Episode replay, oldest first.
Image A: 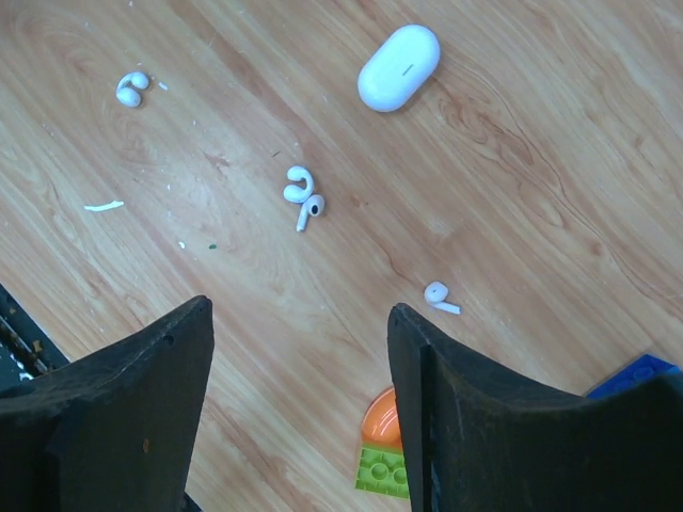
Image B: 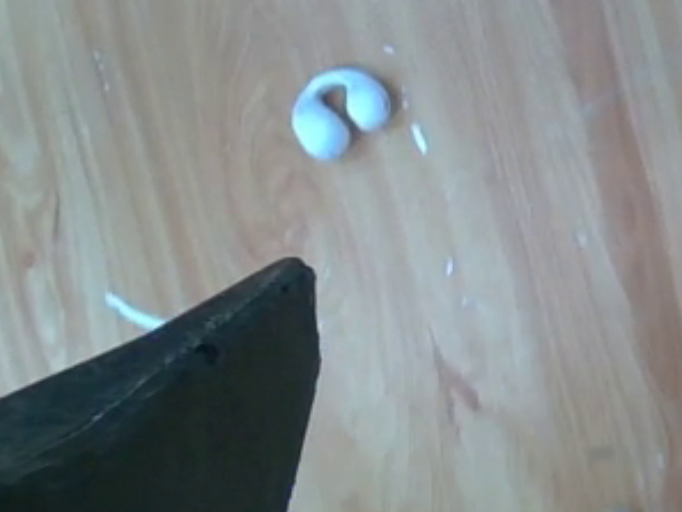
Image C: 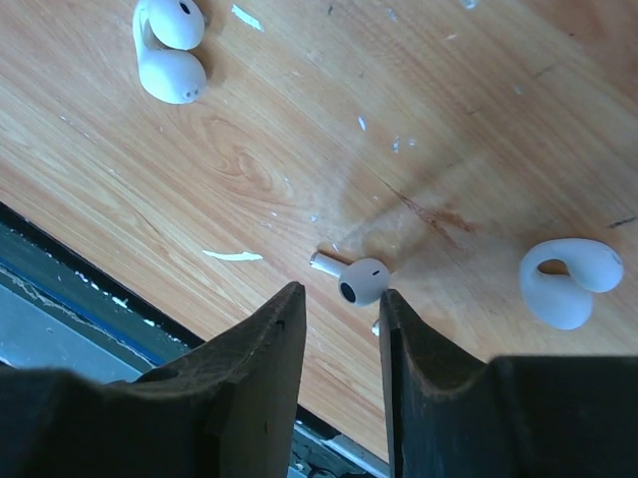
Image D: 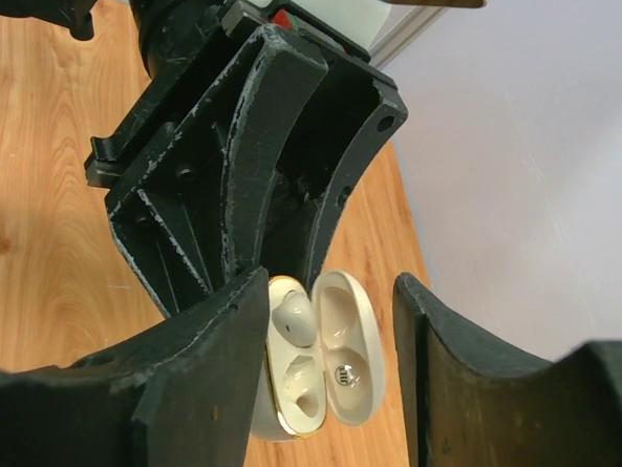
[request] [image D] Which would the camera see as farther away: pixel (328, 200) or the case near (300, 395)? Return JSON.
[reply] {"result": "pixel (328, 200)"}
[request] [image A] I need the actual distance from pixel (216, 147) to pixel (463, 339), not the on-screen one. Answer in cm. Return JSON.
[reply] {"result_cm": 24.3}
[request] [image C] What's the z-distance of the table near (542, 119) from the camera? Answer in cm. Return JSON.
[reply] {"result_cm": 9.3}
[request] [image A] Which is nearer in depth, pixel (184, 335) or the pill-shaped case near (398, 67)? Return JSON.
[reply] {"result": "pixel (184, 335)"}
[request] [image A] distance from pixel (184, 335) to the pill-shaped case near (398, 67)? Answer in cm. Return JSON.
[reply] {"result_cm": 27.1}
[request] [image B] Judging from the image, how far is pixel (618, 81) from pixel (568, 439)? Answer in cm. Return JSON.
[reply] {"result_cm": 10.6}
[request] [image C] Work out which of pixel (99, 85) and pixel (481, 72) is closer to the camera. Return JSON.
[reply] {"result": "pixel (481, 72)"}
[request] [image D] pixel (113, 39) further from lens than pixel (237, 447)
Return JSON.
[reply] {"result": true}
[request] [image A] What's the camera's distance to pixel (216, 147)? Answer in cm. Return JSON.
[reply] {"result_cm": 35.4}
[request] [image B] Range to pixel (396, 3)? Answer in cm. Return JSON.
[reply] {"result_cm": 27.9}
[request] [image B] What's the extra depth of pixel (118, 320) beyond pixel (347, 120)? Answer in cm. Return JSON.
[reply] {"result_cm": 4.7}
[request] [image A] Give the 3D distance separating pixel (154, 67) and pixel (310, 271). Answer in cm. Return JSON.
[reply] {"result_cm": 20.3}
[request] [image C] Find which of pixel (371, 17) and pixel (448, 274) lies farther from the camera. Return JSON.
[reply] {"result": "pixel (448, 274)"}
